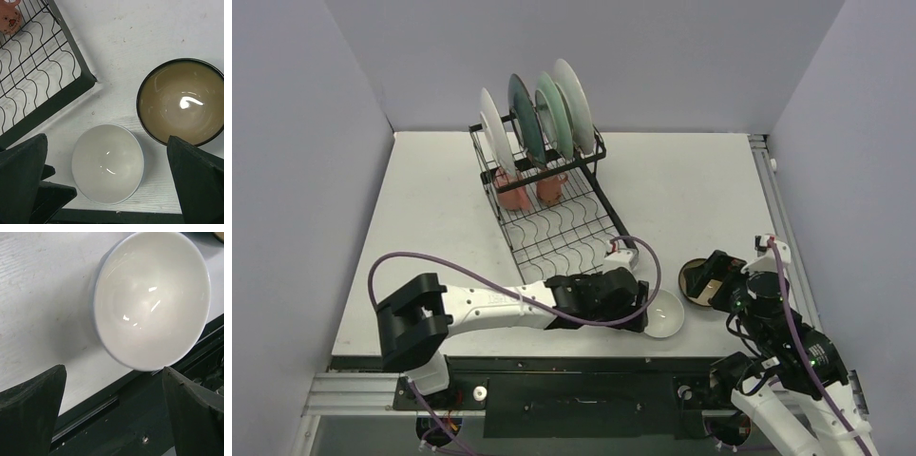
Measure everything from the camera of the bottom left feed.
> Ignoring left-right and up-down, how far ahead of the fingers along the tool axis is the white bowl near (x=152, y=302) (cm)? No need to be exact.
11 cm.
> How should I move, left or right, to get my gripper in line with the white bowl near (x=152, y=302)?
Right.
